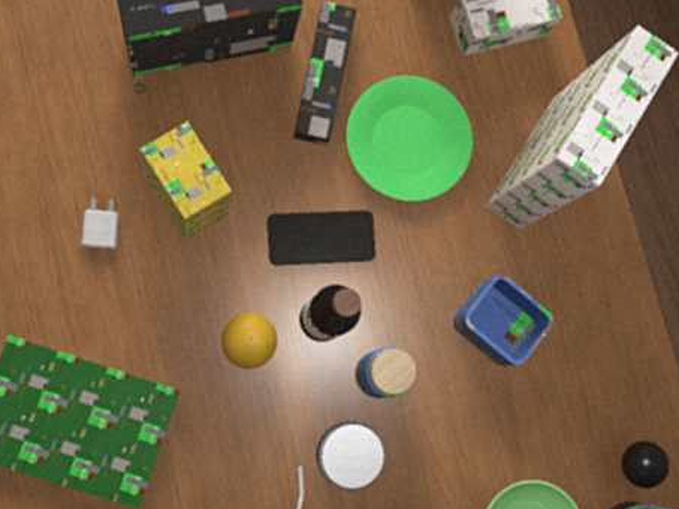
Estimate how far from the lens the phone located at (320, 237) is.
1.36m.
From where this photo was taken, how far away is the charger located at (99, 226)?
1.32m.
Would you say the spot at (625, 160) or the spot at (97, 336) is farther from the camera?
The spot at (625, 160).
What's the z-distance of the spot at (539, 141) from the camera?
1.32m.
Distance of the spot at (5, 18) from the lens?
1.36m.
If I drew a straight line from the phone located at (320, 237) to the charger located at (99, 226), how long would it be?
0.28m.
